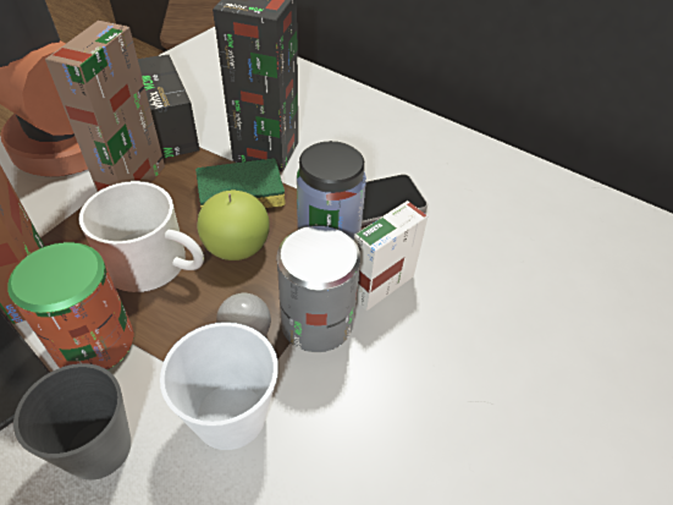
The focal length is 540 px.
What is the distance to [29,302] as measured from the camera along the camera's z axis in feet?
1.40

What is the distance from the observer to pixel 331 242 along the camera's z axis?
483 mm

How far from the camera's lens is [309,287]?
45.3cm

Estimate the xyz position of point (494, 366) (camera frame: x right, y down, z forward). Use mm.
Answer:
(157, 113, 532)

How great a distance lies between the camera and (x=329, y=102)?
2.719 feet

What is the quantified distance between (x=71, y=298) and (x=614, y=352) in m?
0.52

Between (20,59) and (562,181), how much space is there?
2.213 feet

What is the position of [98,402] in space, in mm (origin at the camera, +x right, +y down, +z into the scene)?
(-202, 127, 459)

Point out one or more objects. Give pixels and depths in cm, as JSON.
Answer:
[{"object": "cup", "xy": [76, 421], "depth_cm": 46.1}, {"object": "box", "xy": [108, 105], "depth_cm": 57.0}]

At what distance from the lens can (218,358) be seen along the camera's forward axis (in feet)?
1.57

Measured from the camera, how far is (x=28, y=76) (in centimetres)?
59.1

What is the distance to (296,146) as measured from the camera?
747 mm

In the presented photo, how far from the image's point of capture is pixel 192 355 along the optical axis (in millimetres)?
457
